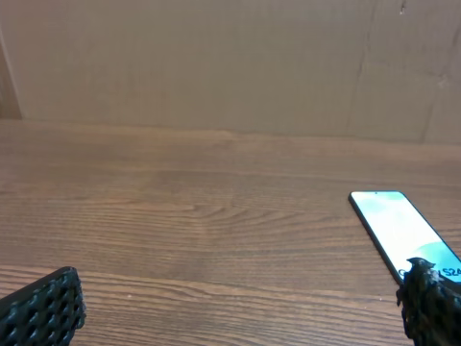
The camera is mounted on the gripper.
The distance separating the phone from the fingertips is 31.5 cm.
